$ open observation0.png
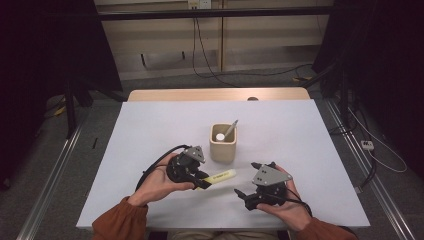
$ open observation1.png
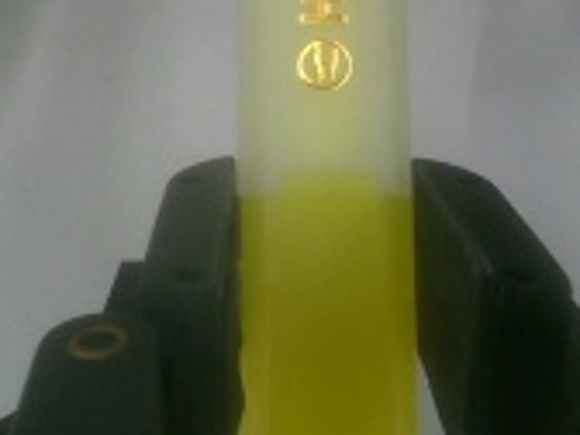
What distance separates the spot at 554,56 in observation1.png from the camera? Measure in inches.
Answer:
7.8
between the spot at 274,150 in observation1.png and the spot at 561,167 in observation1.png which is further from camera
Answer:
spot at 561,167 in observation1.png
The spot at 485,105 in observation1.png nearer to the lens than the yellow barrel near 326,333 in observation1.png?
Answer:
no
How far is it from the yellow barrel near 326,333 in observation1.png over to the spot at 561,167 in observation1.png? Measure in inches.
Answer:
5.0
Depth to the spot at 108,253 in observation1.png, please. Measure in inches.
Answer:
6.3
